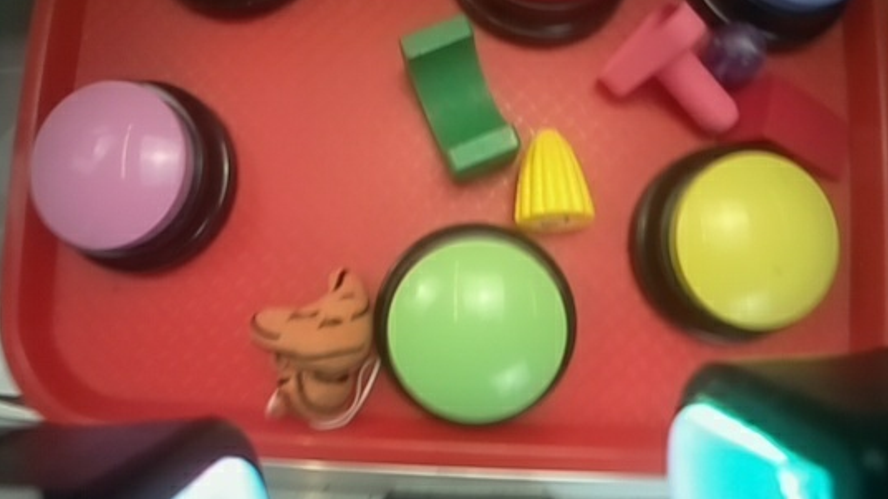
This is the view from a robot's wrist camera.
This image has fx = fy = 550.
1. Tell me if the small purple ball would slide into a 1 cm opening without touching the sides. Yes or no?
No
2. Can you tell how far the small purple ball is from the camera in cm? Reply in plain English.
23.1 cm from the camera.
